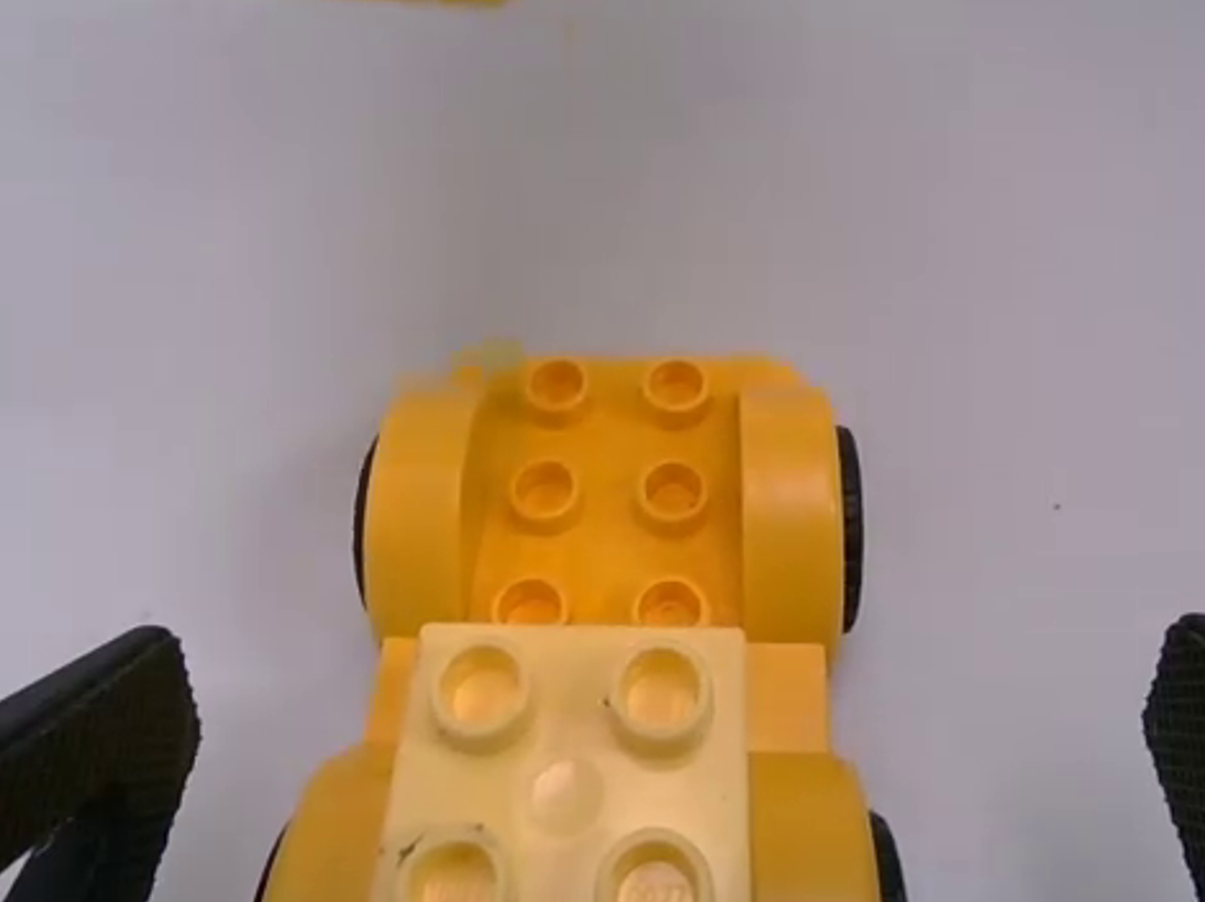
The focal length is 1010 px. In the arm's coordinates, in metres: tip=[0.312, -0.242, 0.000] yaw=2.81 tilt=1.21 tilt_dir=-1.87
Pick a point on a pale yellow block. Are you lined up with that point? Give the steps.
Pale yellow block: pixel (573, 780)
Where the gripper would land if lowered straight down: (673, 677)
Error right in the image ~ -0.009 m
Error up in the image ~ -0.011 m
Image right, in the arm's axes = (cos(yaw), sin(yaw)) = (cos(2.81), sin(2.81)) = (-0.946, 0.326)
Image up, in the arm's axes = (-sin(yaw), cos(yaw)) = (-0.326, -0.946)
Move = error right * image right + error up * image up = -0.009 * (-0.946, 0.326) + (-0.011) * (-0.326, -0.946) = (0.012, 0.007) m
Target = tip + move = (0.312, -0.242) + (0.012, 0.007) = (0.324, -0.235) m
Distance to move = sqrt(0.012**2 + 0.007**2) = 0.014 m
Lined up (within 0.02 m)? 0.014 < 0.02, so yes
